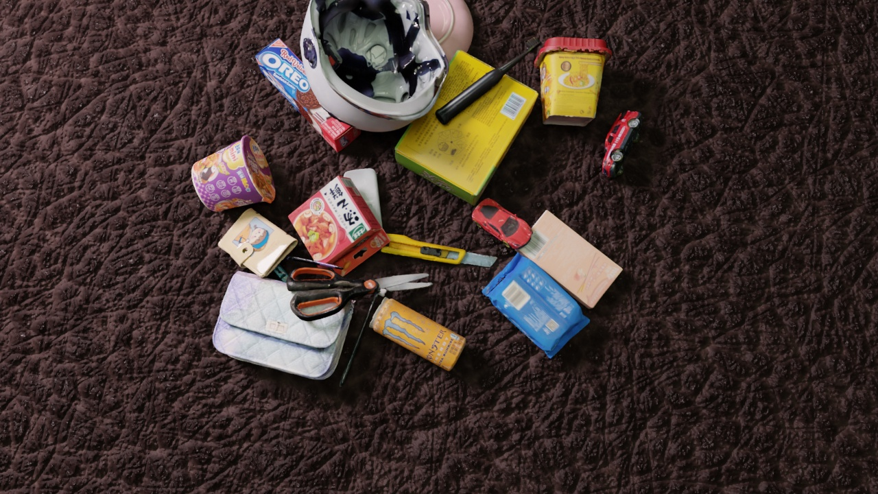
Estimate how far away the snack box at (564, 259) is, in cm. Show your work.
Edges: (531, 226), (609, 287)
Physical size across the line of sight ≈ 16.0 cm
Size in pixels = √((609 − 531)² + (287 − 226)²) = 99 px
Focal length ≈ 630 px
Depth = focal length × physical size / size in pixels = 630 × 16.0 / 99 = 101.8 cm
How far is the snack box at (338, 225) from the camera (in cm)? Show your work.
Edges: (314, 194), (361, 263)
Physical size across the line of sight ≈ 13.4 cm
Size in pixels = √((361 − 314)² + (263 − 194)²) = 83 px
Depth = focal length × physical size / size in pixels = 630 × 13.4 / 83 = 101.7 cm
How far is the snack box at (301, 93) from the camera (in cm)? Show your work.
Edges: (263, 48), (351, 141)
Physical size across the line of sight ≈ 21.6 cm
Size in pixels = √((351 − 263)² + (141 − 48)²) = 128 px
Depth = focal length × physical size / size in pixels = 630 × 21.6 / 128 = 106.3 cm
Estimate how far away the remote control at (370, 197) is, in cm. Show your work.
Edges: (343, 173), (382, 225)
Physical size across the line of sight ≈ 10.7 cm
Size in pixels = √((382 − 343)² + (225 − 173)²) = 65 px
Depth = focal length × physical size / size in pixels = 630 × 10.7 / 65 = 103.7 cm
